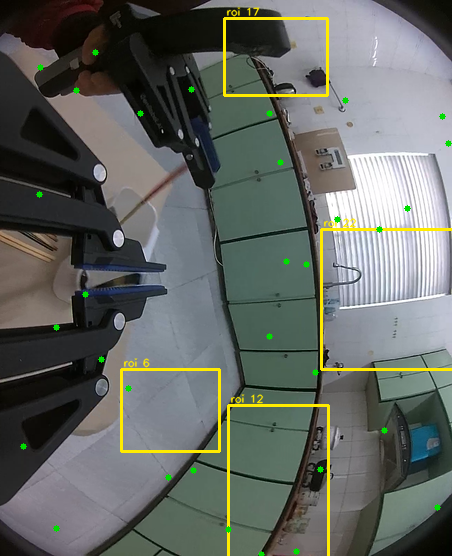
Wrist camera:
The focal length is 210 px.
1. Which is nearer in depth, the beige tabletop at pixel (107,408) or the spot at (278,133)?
The beige tabletop at pixel (107,408).
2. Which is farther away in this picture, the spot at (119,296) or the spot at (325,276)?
The spot at (325,276).
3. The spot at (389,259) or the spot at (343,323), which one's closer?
The spot at (389,259).
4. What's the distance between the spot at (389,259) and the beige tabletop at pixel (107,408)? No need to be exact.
7 feet.
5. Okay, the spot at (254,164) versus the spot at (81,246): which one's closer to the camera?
The spot at (81,246).
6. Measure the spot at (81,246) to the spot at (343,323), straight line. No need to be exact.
7 feet.
